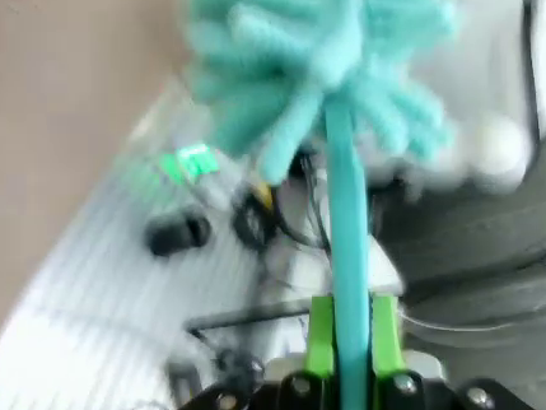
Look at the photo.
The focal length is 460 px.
please estimate depth for the surface at 94,108
Answer in m. Round it. Return JSON.
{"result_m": 0.65}
I'd like to know how much farther the surface at 59,358 is than the surface at 344,197 from where the camera is. Answer in m. Round it. Return JSON.
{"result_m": 0.52}
Which one is closer to the lens, the surface at 32,38 or the surface at 486,232, in this image? Return JSON.
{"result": "surface at 32,38"}
Can you tell how far the surface at 23,270 is from the camera? Answer in m. Round it. Return JSON.
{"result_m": 0.50}
